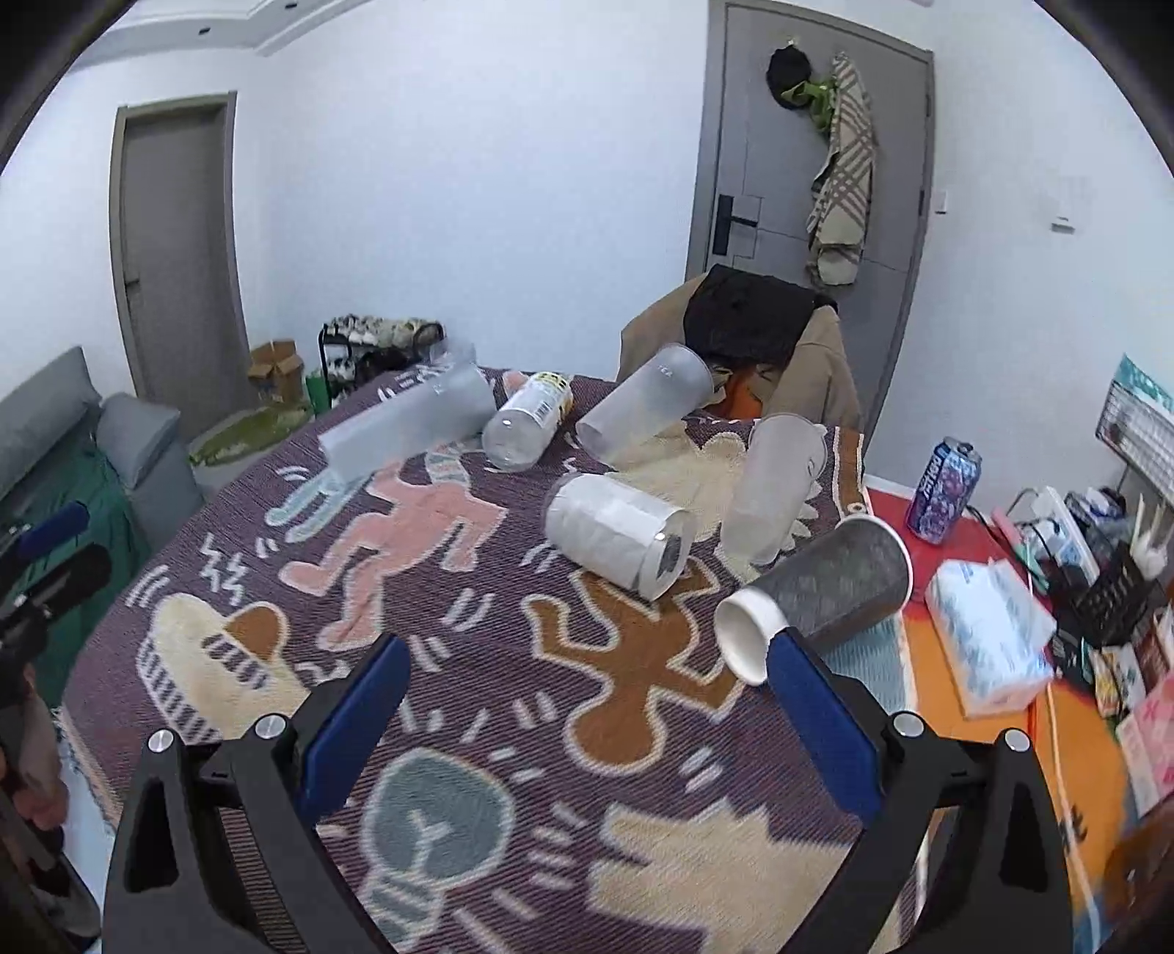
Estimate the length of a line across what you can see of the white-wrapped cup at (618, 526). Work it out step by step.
Actual size ≈ 6.8 cm
Opposite edges: (597, 575), (636, 489)
Size in the image = √((636 - 597)² + (575 - 489)²) = 94 px
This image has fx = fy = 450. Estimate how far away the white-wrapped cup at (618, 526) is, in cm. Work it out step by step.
Depth = focal length × actual size / size in the image = 450 × 6.8 / 94 = 32.6 cm
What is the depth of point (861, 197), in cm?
102.4
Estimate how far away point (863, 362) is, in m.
1.464
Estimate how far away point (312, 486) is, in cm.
41.0
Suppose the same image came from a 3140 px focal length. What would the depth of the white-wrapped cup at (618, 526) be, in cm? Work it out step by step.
Depth = focal length × actual size / size in the image = 3140 × 6.8 / 94 = 227.1 cm
